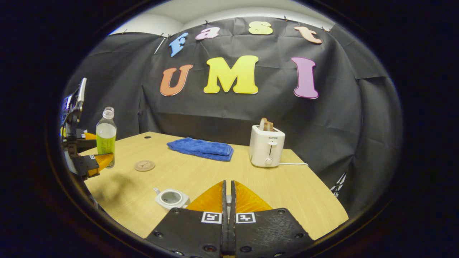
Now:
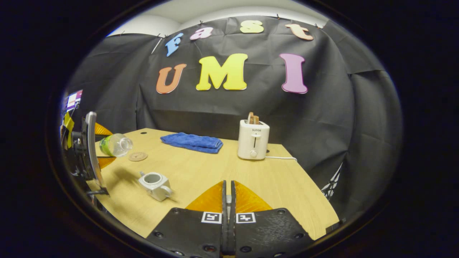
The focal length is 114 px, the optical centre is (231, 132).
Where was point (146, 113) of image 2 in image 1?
[149, 116]
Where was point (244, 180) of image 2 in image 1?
[261, 187]
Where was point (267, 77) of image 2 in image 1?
[279, 81]
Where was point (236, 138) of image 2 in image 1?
[247, 144]
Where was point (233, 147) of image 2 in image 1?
[244, 153]
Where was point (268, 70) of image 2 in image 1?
[279, 73]
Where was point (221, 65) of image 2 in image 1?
[230, 67]
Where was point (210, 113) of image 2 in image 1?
[219, 117]
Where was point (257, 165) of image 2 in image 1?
[272, 172]
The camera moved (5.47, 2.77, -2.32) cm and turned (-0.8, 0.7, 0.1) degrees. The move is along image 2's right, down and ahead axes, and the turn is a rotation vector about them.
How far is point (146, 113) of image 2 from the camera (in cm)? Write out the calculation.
Match in image 1: (149, 116)
Lens distortion: too large to triangulate
Depth ≈ 90.0 cm
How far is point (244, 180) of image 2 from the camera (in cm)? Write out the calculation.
Match in image 1: (261, 187)
Lens distortion: too large to triangulate
Depth ≈ 33.4 cm
